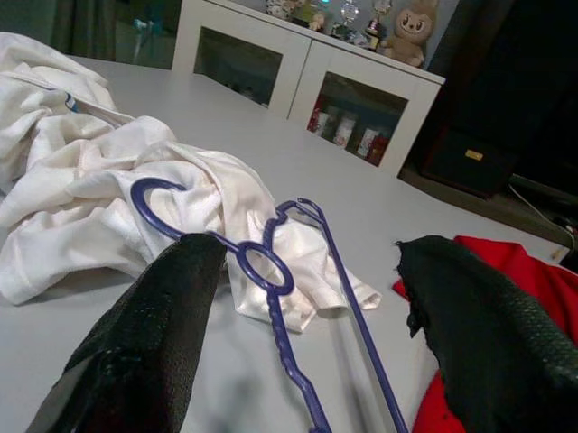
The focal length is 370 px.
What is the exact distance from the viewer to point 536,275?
33.1 cm

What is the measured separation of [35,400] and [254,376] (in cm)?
10.5

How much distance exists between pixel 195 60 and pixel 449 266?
1.180 meters

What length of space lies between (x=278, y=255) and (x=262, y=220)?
3.1 centimetres

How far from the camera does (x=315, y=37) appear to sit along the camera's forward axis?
1.037m

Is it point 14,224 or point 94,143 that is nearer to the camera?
point 14,224

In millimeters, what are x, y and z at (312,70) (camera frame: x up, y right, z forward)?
(413, 71, 1077)

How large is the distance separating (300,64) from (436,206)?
2.155ft

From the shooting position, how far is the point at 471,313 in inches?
2.87

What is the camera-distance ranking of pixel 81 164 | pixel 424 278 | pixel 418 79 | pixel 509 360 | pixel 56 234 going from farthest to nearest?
pixel 418 79, pixel 81 164, pixel 56 234, pixel 424 278, pixel 509 360

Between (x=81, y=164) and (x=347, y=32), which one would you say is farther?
(x=347, y=32)

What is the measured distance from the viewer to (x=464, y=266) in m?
0.079

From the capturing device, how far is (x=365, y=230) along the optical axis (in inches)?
17.33

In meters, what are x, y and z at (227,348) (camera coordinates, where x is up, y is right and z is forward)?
(-0.084, -0.037, 0.223)

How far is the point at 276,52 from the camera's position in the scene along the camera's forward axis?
107.8 centimetres

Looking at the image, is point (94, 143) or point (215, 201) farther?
point (94, 143)

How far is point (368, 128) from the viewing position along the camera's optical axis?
3.908 feet

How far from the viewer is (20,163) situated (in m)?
0.270

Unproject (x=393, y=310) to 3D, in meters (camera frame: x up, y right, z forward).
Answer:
(-0.086, 0.091, 0.314)

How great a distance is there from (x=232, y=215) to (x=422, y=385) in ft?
0.569

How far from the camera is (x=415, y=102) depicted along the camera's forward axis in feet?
3.504

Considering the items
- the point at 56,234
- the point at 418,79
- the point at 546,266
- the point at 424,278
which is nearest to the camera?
the point at 424,278

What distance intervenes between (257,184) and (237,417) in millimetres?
166
